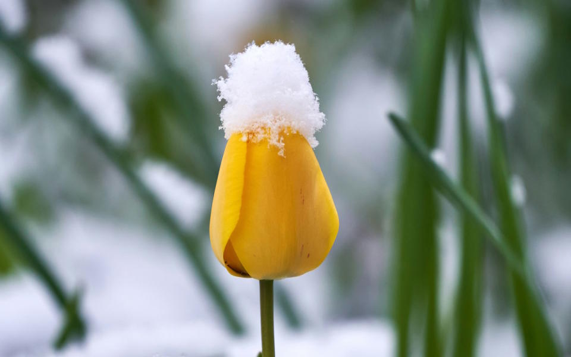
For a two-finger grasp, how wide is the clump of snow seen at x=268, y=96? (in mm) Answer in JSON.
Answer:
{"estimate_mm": 39}
